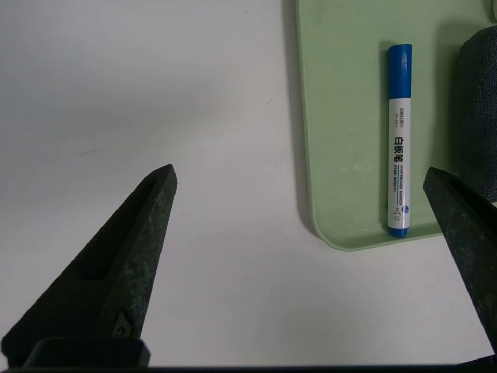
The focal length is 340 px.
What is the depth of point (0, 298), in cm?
22.2
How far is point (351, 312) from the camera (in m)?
0.282
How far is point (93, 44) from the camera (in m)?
0.210
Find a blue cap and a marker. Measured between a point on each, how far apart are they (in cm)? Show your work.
Blue cap: pixel (399, 78), depth: about 24.1 cm
Marker: pixel (402, 49), depth: about 23.7 cm
Offset in the image plane: about 1.9 cm
Depth offset = 24.1 - 23.7 = 0.4 cm
Straight-line distance = sqrt(offset in the image plane^2 + depth offset^2) = sqrt(1.9^2 + 0.4^2) = 1.9 cm
